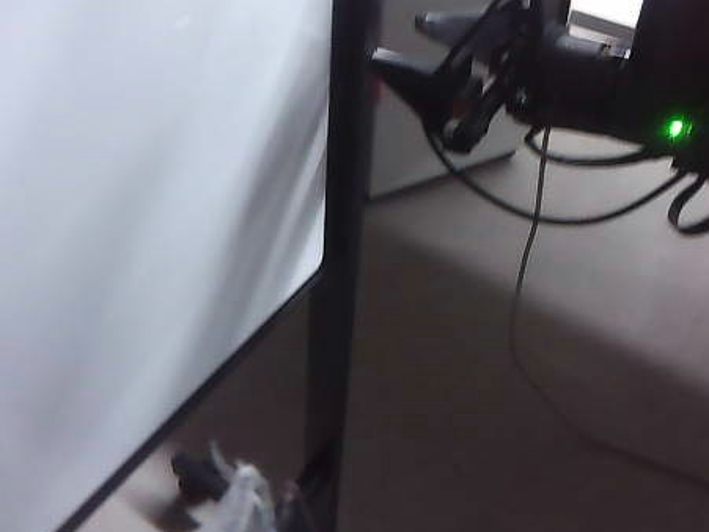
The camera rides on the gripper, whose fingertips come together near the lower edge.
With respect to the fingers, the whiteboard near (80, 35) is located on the left.
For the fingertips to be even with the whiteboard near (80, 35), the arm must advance 23.6 cm.
